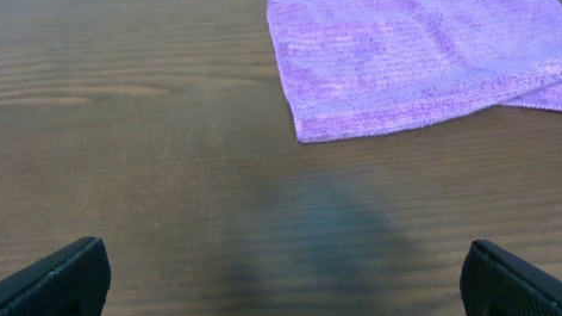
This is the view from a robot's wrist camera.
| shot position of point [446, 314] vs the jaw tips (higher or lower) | lower |
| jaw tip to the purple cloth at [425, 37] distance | 310 millimetres |
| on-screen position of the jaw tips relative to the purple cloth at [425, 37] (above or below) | below |
